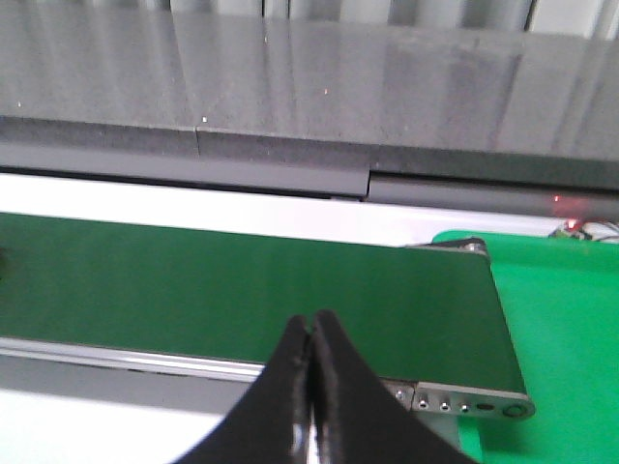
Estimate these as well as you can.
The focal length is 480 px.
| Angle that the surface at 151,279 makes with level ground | 1 deg |
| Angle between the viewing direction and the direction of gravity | 52 deg |
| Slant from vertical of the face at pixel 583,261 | 16 deg |
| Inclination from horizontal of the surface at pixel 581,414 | 0 deg |
